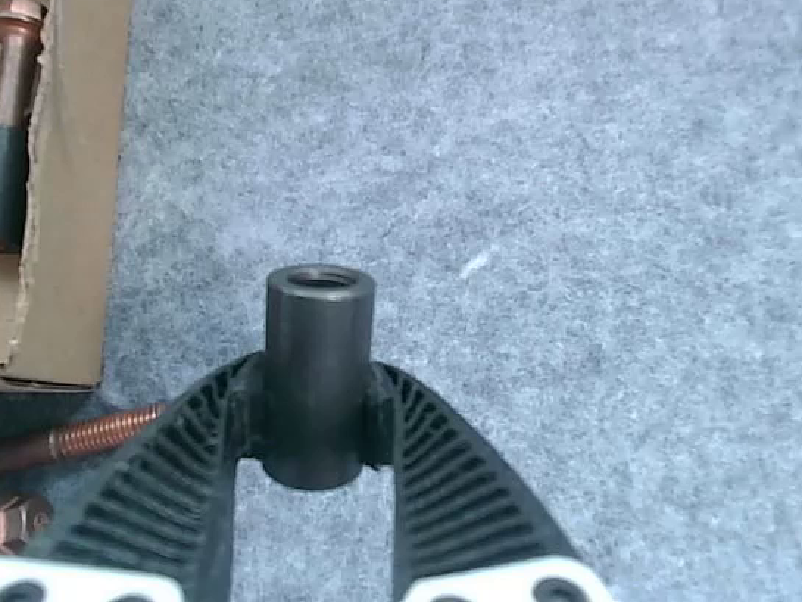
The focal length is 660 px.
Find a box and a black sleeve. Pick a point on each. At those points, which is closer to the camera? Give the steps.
Box: at (72, 190), depth ≈ 16.8 cm
Black sleeve: at (318, 365), depth ≈ 10.7 cm
Comparison: 10.7 < 16.8
Closer to the camera: black sleeve
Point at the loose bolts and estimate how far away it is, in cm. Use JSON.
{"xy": [27, 452], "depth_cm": 17.5}
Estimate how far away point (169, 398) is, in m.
0.183
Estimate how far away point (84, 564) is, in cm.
7.6
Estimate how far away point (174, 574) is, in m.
0.078
